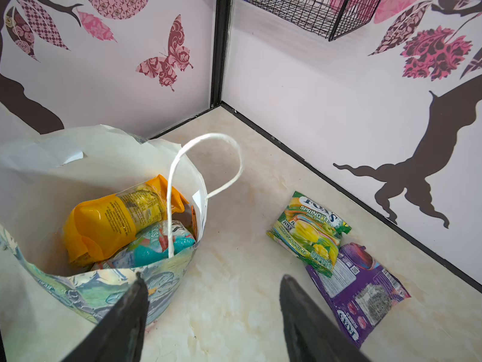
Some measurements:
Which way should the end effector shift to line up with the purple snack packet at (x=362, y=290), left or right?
right
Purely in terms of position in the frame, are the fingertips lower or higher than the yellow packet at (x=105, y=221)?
lower
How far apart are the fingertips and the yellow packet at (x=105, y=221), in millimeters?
205mm
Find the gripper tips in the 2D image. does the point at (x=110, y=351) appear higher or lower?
lower
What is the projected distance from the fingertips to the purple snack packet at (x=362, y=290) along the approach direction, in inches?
6.9in
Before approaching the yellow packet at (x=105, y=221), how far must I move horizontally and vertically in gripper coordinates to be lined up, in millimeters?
left by 130mm / down by 77mm
